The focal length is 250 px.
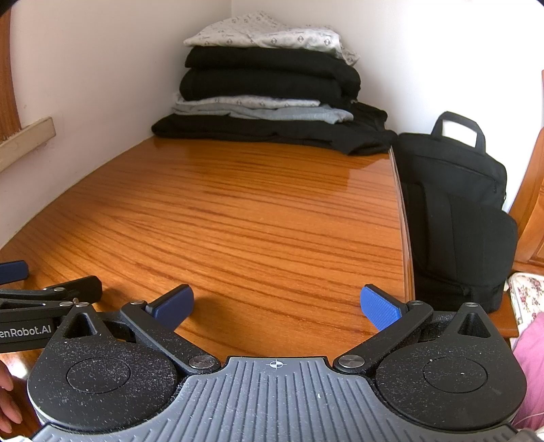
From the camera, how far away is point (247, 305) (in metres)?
0.16

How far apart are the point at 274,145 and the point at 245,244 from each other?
0.694 feet

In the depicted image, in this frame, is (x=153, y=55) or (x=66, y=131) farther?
(x=153, y=55)

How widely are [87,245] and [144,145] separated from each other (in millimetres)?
263

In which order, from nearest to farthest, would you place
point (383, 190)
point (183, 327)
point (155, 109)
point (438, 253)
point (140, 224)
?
point (183, 327), point (140, 224), point (383, 190), point (438, 253), point (155, 109)

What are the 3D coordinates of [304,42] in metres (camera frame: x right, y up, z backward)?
(0.052, 0.306, -0.346)

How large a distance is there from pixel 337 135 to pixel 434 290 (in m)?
0.27

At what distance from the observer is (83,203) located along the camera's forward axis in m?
0.26

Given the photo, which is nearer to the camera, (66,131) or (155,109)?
(66,131)

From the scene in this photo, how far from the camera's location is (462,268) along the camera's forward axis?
0.33m

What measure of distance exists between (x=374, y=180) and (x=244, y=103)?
282 millimetres

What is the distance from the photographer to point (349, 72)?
1.121 ft

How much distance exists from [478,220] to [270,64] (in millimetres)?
516

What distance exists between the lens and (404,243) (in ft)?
0.66

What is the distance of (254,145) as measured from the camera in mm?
364

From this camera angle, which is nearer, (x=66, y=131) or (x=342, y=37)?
(x=66, y=131)

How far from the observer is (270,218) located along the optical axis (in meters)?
0.23

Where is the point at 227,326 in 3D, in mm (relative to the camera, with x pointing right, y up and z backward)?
(-27, -61, -143)

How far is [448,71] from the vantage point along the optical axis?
1.474ft

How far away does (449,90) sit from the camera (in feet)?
1.56

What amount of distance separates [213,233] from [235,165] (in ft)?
0.42

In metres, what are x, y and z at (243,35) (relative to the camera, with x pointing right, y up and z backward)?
(-0.052, 0.338, -0.360)

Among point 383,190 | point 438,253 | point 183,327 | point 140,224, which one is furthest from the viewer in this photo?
point 438,253
